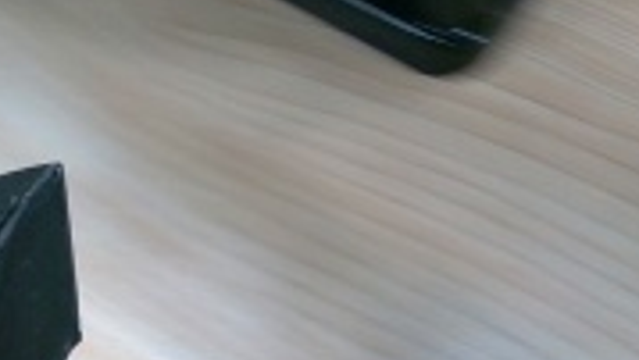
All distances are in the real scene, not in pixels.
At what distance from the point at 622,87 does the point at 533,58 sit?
0.073 ft

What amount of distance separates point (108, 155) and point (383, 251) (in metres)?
0.07

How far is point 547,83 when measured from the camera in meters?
0.19

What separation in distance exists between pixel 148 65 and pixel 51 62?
0.03 m

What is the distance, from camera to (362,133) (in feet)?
0.60

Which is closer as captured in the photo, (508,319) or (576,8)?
(508,319)

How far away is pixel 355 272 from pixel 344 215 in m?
0.01

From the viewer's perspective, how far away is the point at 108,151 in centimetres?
18.5

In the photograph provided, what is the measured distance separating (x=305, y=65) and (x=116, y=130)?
1.92 inches

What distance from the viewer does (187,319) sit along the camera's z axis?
0.16 m

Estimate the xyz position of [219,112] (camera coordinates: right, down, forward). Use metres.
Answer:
(-0.024, -0.017, 0.189)

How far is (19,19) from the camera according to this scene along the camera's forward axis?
0.685 feet

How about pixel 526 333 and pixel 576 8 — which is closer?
pixel 526 333

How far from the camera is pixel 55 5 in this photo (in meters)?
0.21

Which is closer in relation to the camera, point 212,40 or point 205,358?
point 205,358

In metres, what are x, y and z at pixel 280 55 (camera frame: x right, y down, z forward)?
(-0.010, -0.032, 0.196)

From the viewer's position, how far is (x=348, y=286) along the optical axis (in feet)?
0.54

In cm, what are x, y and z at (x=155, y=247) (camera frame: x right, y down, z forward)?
(-3.6, 1.5, 17.2)

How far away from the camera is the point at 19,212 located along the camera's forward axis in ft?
0.26

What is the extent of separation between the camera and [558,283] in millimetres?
161

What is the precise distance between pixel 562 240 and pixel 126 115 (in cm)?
10.6
